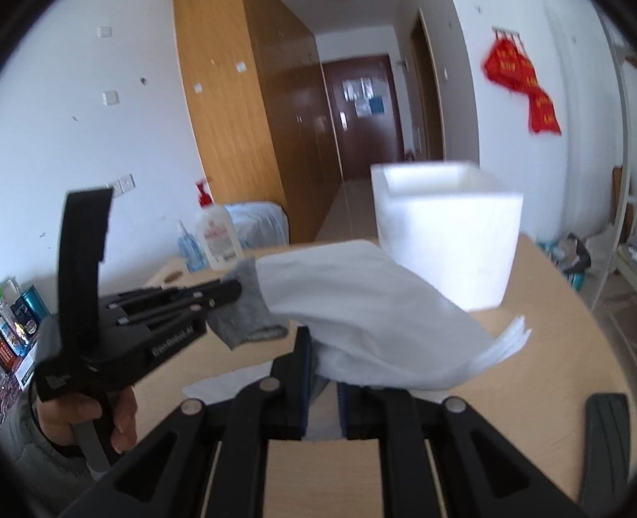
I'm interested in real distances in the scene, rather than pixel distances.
Give me the direct distance from the point at column 467, row 78 to the point at column 506, row 301.
Answer:
The distance is about 1.46 meters.
Which is further into the scene, the point at column 286, row 75 or the point at column 363, row 72?
Answer:
My answer is the point at column 363, row 72.
What distance is there between the point at column 363, row 72 and the point at column 328, row 85?
Answer:
Straight line: 0.57 meters.
Estimate the distance from the camera to the point at column 324, row 58.
Answer:
Approximately 3.02 meters.
What is the distance between the point at column 385, row 360 and the point at column 286, row 75, measured point to point?
Answer:
The distance is about 2.36 meters.
